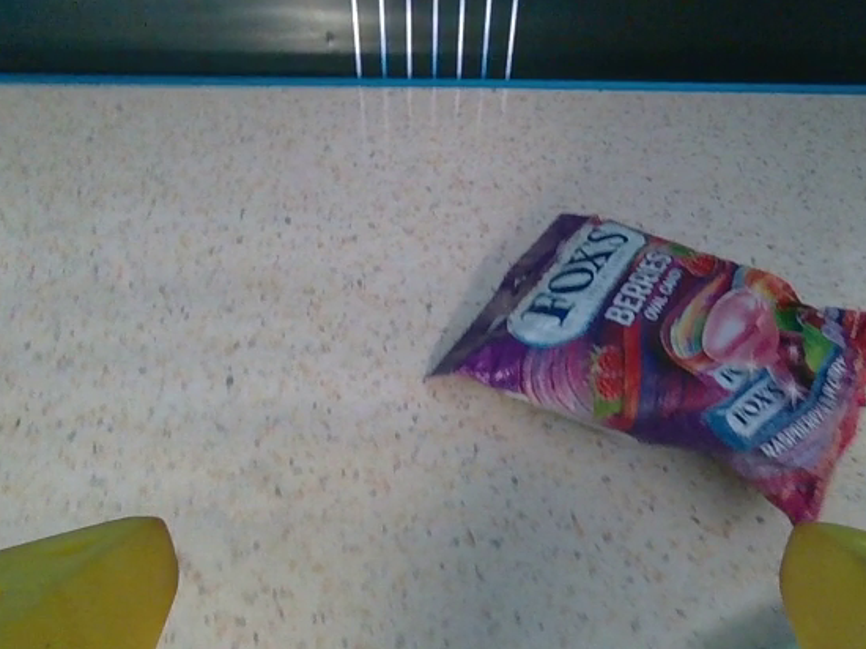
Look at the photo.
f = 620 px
- How far back from the lens is the purple-red snack packet (cm)? Reply in plain English.
- 23.6 centimeters from the camera.
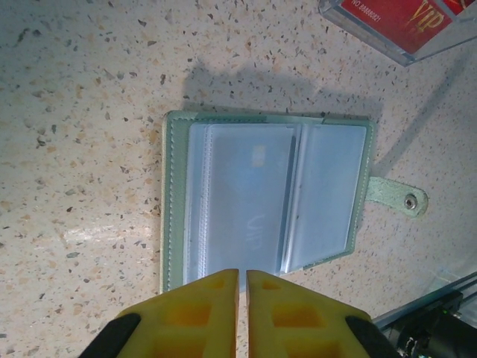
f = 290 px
- How far back from the lens is the red credit card @ x=410, y=22 (cm)? Reply in plain English.
- 17.5 centimeters from the camera.
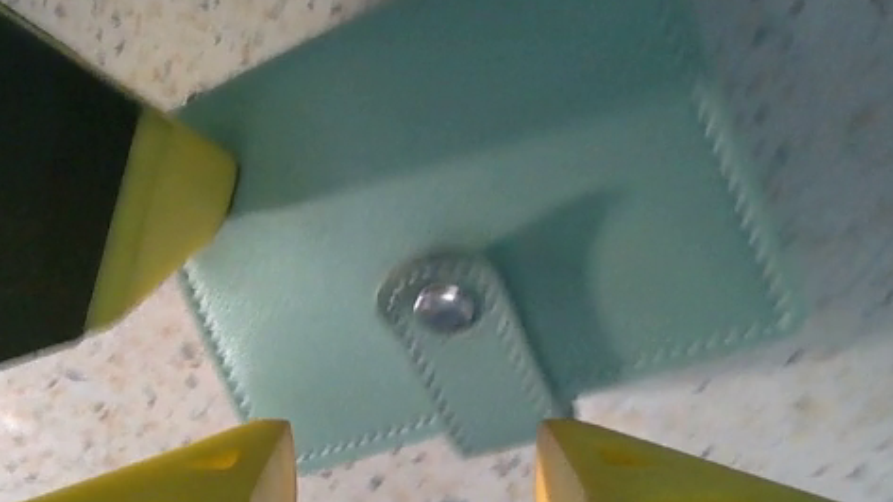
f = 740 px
- How far back from the lens is the grey-green wallet (cm)? Reply in plain English.
- 12.2 centimeters from the camera.
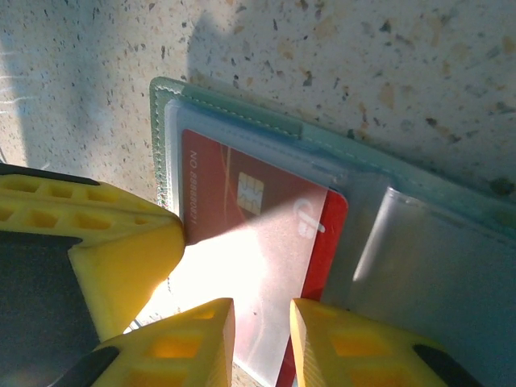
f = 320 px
- How far back from the lens is the red credit card (cm)? Reply in plain English.
- 8.9 centimeters from the camera.
